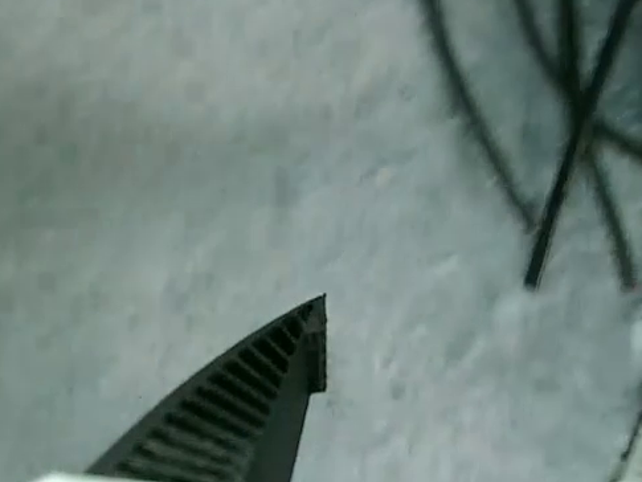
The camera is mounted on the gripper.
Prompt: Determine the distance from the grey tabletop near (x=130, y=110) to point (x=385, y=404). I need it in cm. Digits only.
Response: 14.9

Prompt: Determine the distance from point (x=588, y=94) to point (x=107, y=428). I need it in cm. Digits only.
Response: 23.1

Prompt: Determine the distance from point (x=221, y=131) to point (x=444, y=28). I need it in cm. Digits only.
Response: 8.7

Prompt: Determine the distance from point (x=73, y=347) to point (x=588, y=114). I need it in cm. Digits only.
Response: 21.8

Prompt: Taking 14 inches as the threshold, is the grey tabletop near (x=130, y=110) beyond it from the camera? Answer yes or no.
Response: no

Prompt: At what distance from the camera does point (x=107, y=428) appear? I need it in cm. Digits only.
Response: 26.1

